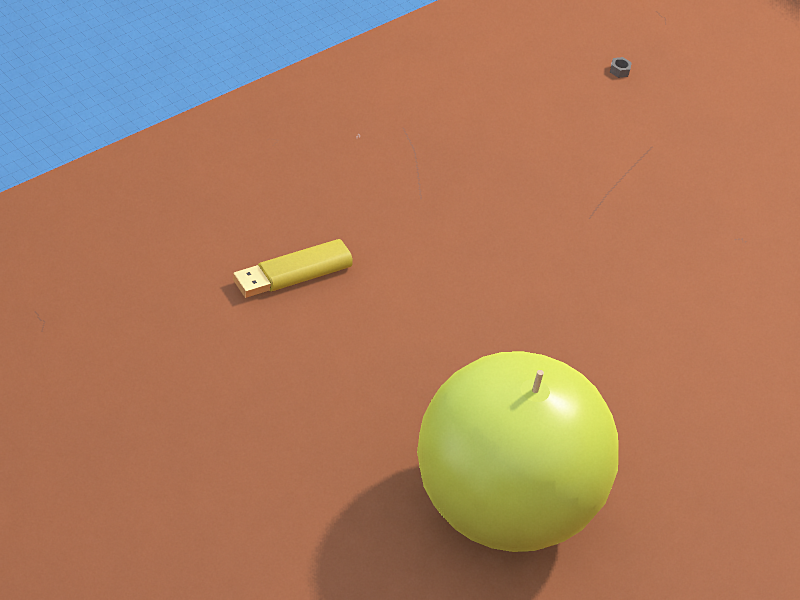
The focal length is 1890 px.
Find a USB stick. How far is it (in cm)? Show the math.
Pixel: (293, 268)
Opposite edges: (237, 285), (349, 251)
Span in pixels = sqrt((349 - 237)**2 + (285 - 251)**2) = 117 px
True span ~ 5.3 cm
Depth = focal length * true span / span in pixels = 1890 * 5.3 / 117 = 85.6 cm
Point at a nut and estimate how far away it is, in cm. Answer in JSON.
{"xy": [620, 67], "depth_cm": 95.2}
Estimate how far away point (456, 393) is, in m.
0.705
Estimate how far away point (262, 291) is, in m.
0.807
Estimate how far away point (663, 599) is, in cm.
72.7
